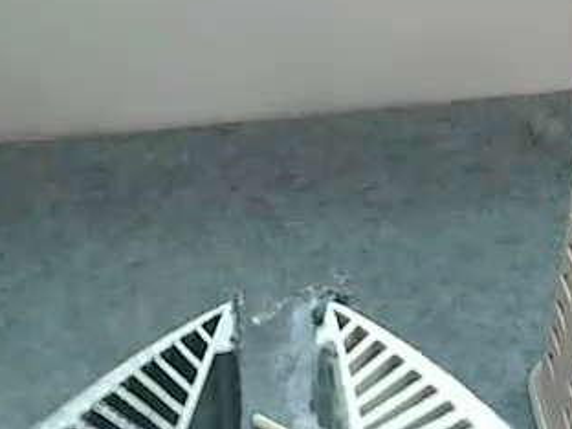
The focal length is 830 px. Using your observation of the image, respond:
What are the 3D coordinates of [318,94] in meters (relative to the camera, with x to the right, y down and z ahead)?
(0.021, -0.078, 0.533)

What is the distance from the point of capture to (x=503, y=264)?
42.7 centimetres

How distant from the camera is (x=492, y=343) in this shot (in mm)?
389

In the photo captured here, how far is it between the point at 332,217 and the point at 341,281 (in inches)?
1.94

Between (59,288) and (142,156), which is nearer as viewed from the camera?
(59,288)

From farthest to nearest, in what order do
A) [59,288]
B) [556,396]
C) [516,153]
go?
1. [516,153]
2. [59,288]
3. [556,396]

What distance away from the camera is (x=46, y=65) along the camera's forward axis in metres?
0.51

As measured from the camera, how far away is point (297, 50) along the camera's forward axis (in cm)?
51.1

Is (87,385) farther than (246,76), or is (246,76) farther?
(246,76)

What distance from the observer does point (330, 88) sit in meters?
0.53

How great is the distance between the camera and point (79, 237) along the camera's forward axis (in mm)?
466

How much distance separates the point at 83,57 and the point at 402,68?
19.9cm

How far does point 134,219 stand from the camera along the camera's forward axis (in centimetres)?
47.4

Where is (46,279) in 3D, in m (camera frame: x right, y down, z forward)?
(-0.128, 0.035, 0.442)

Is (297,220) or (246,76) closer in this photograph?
(297,220)

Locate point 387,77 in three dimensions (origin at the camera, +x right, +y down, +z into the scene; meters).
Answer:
(0.065, -0.087, 0.527)

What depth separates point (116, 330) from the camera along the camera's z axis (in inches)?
16.20

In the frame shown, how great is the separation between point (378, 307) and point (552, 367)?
0.307ft

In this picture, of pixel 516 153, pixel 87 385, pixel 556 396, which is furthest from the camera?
pixel 516 153

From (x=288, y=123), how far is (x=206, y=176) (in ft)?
0.23

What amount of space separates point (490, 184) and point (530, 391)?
0.472 ft

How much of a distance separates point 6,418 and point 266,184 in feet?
0.64

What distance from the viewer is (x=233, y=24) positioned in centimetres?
49.6
